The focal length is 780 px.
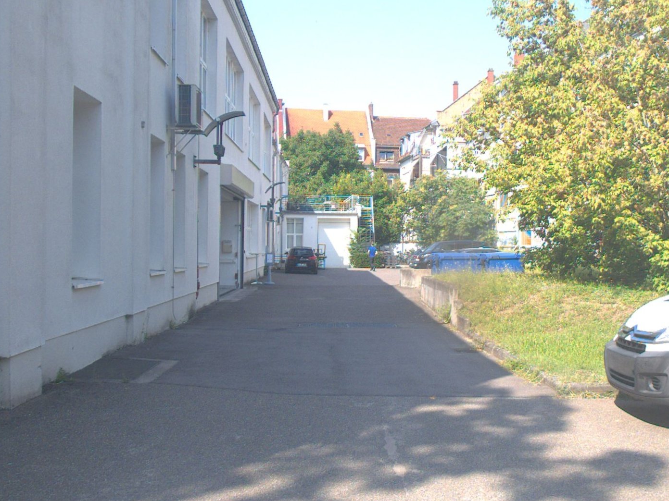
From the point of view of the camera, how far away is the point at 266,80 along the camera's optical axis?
113 ft

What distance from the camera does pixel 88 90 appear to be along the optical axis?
980cm

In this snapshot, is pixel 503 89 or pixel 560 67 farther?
pixel 503 89

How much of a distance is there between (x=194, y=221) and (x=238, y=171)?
9.54 meters

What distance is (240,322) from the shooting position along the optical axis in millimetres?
16666

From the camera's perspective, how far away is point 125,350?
11272mm

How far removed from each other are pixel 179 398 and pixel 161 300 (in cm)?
632

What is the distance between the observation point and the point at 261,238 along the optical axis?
35.6 m

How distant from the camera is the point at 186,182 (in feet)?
53.9

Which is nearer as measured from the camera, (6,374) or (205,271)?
(6,374)

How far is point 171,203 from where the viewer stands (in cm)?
1490

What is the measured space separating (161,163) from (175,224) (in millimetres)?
2158

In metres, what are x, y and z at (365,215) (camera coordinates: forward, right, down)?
(69.09, 2.77, -2.94)

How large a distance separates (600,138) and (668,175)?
1976mm

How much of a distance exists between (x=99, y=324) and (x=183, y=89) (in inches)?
217

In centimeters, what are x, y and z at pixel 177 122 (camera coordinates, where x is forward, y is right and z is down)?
(1486, -298, -232)

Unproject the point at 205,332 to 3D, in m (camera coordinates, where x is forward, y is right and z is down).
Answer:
(14.55, -2.39, 1.44)

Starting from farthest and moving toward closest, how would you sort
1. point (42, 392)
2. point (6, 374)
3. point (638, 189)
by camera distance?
point (638, 189), point (42, 392), point (6, 374)

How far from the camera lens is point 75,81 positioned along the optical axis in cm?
921

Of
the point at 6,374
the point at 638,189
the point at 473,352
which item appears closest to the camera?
the point at 6,374

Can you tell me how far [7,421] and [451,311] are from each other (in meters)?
11.2

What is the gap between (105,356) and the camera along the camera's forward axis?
10.6 meters
